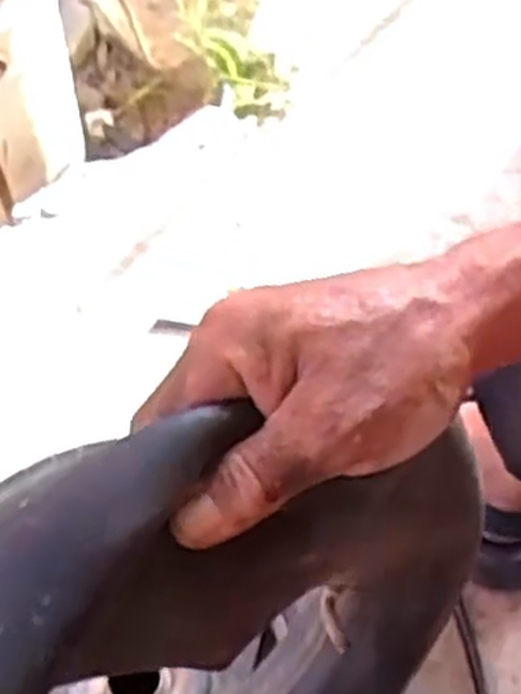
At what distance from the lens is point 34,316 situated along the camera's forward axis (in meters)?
1.078

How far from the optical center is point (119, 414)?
3.354ft

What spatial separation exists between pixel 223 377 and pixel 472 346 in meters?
0.081

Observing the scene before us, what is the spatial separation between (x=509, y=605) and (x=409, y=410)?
1.982ft

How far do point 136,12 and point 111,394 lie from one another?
641 mm

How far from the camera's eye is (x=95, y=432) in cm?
101.4

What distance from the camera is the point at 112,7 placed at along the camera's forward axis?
1392 millimetres

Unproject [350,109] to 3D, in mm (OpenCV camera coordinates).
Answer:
(116, -296, 1280)

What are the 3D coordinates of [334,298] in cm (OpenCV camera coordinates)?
(2.4, -1.5, 31.9)

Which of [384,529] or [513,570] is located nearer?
[384,529]

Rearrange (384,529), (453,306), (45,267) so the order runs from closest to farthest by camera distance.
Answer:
1. (453,306)
2. (384,529)
3. (45,267)

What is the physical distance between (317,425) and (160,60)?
1152 mm

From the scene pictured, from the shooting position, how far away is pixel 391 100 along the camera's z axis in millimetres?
1392

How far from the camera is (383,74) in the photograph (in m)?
1.360

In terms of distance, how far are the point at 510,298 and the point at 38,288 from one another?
838 millimetres

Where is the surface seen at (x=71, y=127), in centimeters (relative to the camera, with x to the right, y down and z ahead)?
(-23.9, -27.6, 131.3)

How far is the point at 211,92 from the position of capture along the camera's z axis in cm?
133.0

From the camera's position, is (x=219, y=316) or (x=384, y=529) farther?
(x=384, y=529)

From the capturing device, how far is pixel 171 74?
138.9cm

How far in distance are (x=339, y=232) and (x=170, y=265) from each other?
24.8 centimetres

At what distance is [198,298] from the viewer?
108.9cm

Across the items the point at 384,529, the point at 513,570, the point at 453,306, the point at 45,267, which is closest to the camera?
the point at 453,306

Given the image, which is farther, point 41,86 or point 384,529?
point 41,86
